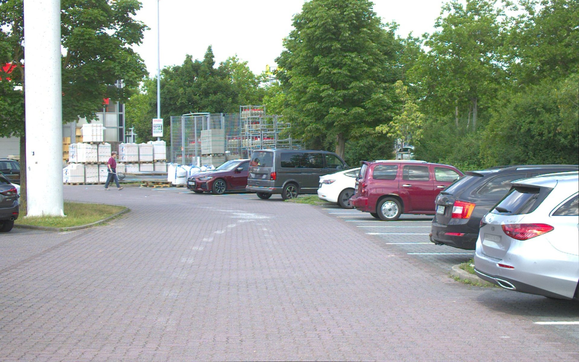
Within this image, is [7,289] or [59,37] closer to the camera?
[7,289]

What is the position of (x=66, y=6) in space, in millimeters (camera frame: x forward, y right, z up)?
(26099, -5580, 4274)

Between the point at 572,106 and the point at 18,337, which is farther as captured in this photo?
the point at 572,106

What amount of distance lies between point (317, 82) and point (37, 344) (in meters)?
39.5

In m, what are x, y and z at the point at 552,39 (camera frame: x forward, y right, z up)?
(56.17, 14.42, 7.47)

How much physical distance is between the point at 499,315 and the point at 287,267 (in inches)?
198

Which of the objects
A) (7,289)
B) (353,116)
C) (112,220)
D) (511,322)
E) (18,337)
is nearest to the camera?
(18,337)

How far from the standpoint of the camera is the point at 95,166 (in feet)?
185

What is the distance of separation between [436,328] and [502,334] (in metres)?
0.64

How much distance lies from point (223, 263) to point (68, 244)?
14.1ft

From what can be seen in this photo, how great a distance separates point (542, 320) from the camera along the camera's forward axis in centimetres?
1022

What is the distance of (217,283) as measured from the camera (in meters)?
13.1

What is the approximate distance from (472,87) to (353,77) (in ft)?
83.9

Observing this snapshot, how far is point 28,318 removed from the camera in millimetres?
10103

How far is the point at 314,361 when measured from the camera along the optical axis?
8057 millimetres

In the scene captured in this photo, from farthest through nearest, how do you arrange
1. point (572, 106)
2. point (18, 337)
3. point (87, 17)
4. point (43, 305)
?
point (572, 106)
point (87, 17)
point (43, 305)
point (18, 337)

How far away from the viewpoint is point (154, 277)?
13737mm

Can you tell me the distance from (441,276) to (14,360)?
24.0 feet

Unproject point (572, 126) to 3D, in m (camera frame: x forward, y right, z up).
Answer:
(36.17, 9.98, 1.75)

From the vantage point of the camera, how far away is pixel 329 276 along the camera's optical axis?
45.8 feet

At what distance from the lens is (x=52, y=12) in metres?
25.9

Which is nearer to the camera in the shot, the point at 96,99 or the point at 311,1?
the point at 96,99

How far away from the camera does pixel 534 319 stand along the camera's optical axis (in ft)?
33.5
